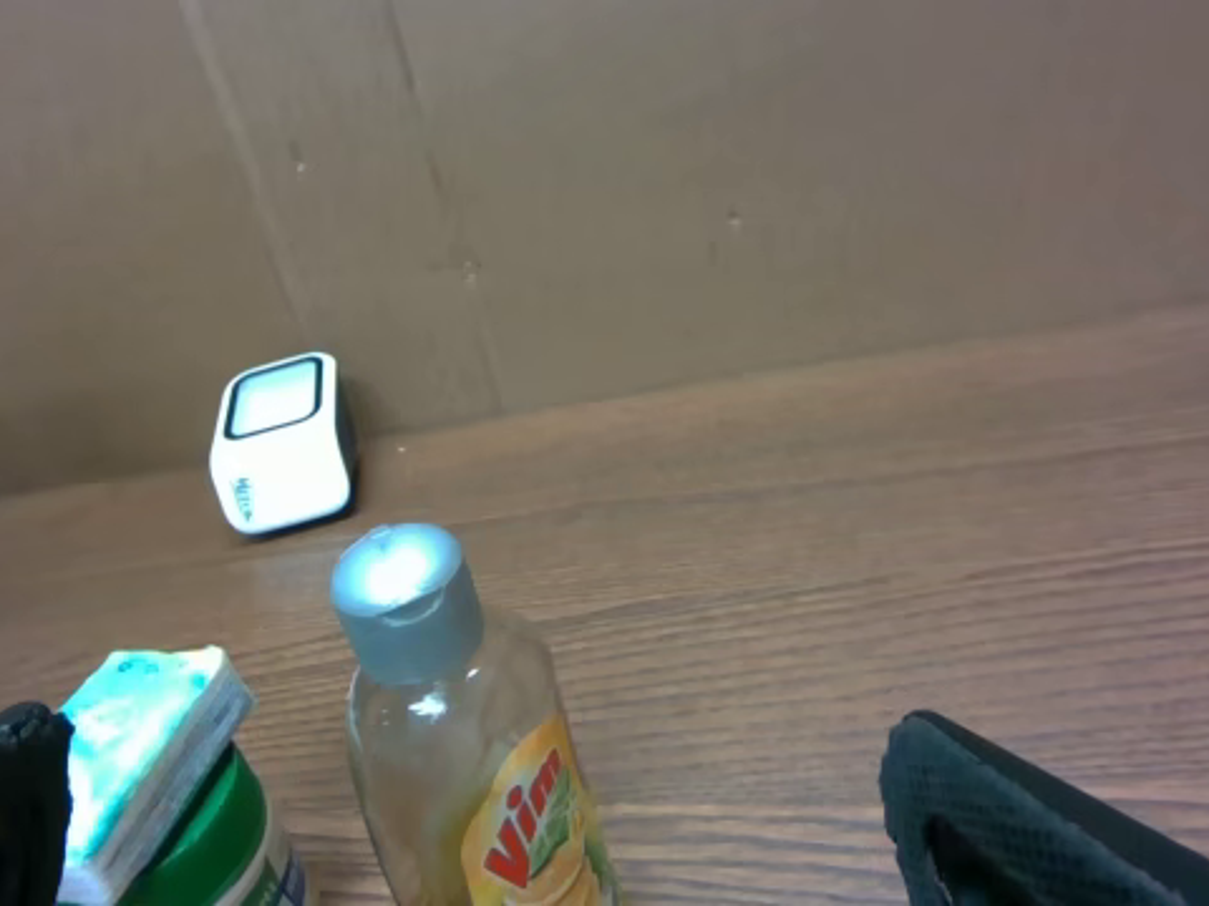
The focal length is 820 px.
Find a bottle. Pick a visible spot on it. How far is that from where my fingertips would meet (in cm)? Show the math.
Where the fingertips would meet: pixel (492, 749), depth: about 9.5 cm
Bottle: pixel (464, 766), depth: about 18.6 cm
Ahead = object depth - fingertip depth = 18.6 - 9.5 = 9.1 cm
Right of the fingertips: about -0.6 cm
Down from the fingertips: about 3.7 cm
Distance = sqrt(ahead^2 + right^2 + down^2) = sqrt(9.1^2 + (-0.6)^2 + 3.7^2) = 9.8 cm
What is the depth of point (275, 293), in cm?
64.9
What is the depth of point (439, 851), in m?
0.19
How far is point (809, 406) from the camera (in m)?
0.54
